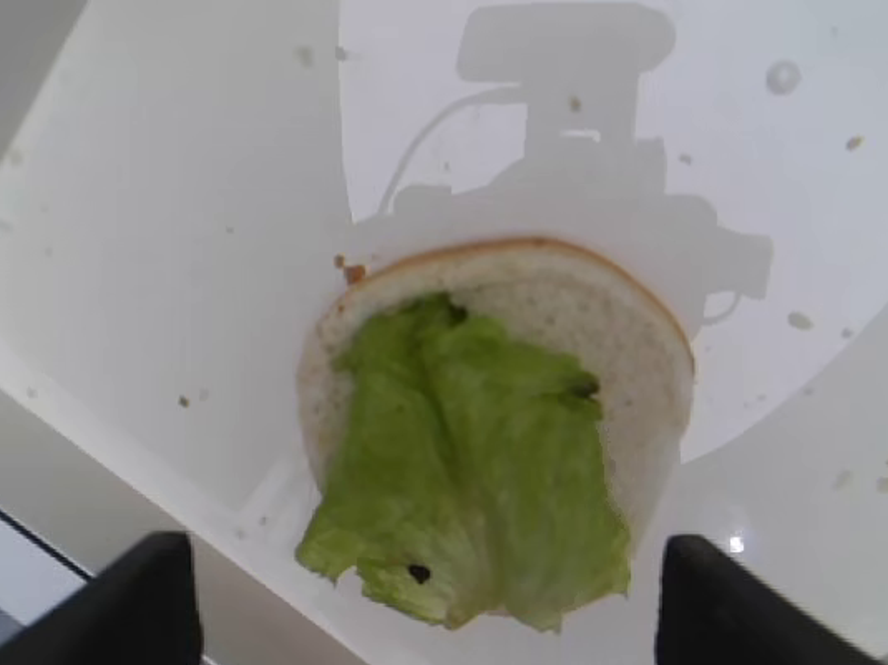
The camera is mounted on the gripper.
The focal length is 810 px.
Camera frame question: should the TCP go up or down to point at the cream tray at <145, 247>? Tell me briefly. Nudge it up.
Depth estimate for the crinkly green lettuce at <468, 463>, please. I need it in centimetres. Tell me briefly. I'd estimate 17 cm.
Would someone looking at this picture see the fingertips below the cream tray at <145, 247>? Yes.
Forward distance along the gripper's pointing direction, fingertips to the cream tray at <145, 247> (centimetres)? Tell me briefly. Around 9 cm to go.
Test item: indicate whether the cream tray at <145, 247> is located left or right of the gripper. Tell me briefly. Left, I think.
